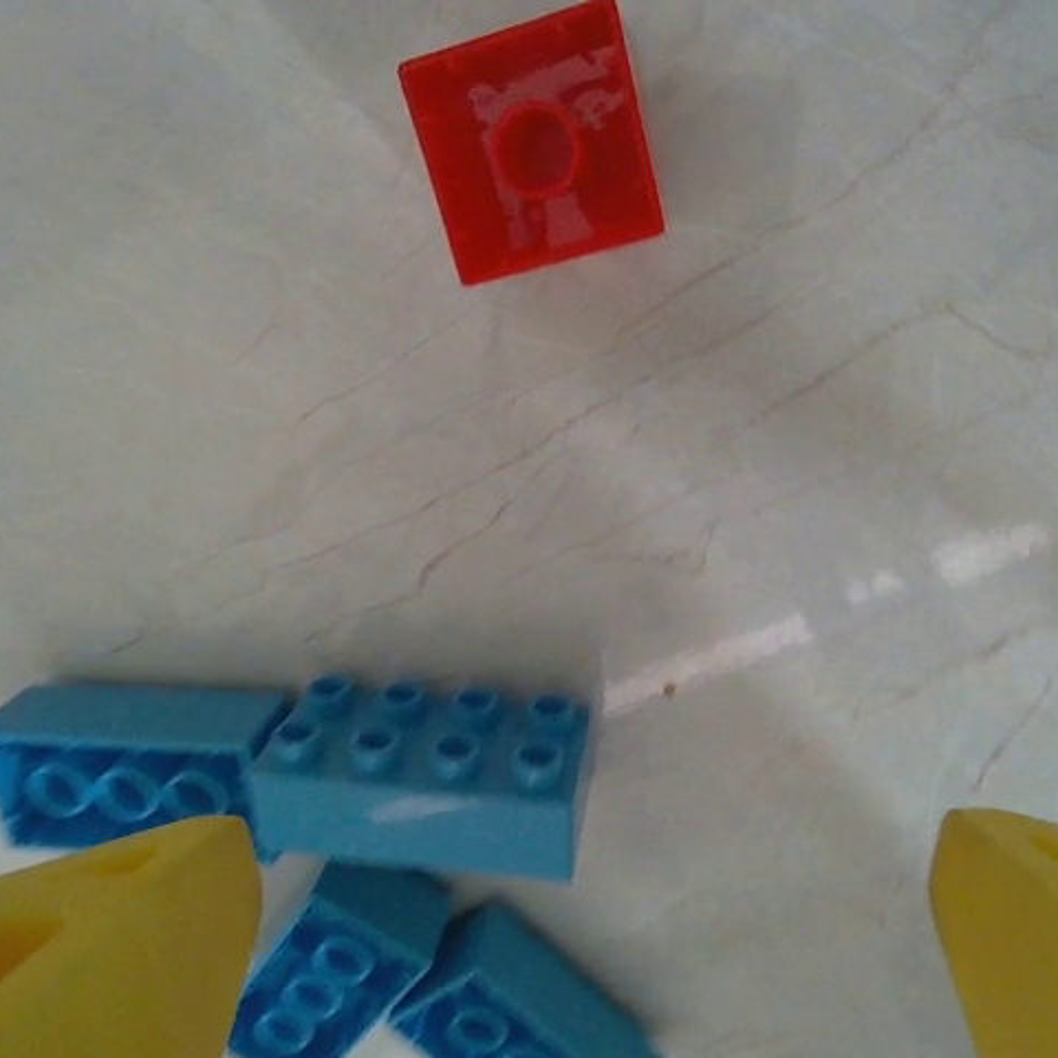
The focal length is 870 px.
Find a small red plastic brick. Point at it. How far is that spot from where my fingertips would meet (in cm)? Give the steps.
Where the fingertips would meet: pixel (592, 858), depth ~ 9.3 cm
Small red plastic brick: pixel (527, 115), depth ~ 12.2 cm
Ahead = object depth - fingertip depth = 12.2 - 9.3 = 2.9 cm
Right of the fingertips ~ -0.9 cm
Down from the fingertips ~ -9.4 cm
Straight-line distance = sqrt(ahead**2 + right**2 + down**2) = sqrt(2.9**2 + (-0.9)**2 + (-9.4)**2) = 9.9 cm
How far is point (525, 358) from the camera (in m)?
0.158
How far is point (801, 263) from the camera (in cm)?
14.5
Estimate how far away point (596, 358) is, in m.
0.156
